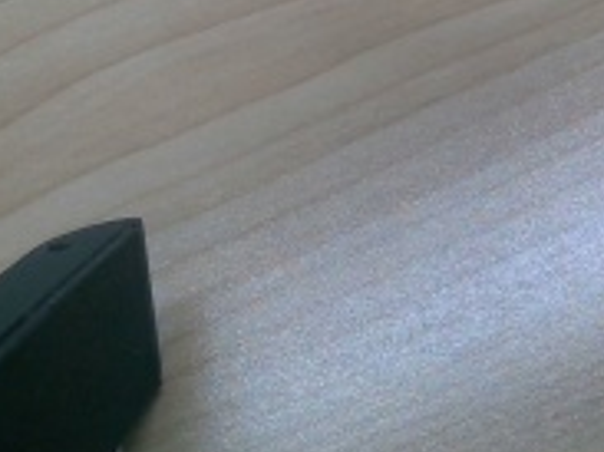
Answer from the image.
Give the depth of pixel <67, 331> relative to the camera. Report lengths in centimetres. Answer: 7.4 cm.
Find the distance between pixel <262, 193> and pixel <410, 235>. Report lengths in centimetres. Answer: 2.4 cm.
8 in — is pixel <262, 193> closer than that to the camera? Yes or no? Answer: Yes.
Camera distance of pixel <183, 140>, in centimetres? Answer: 12.1 cm.
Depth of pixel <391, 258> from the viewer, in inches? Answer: 4.2 in.
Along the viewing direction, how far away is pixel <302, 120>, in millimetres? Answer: 119 mm.
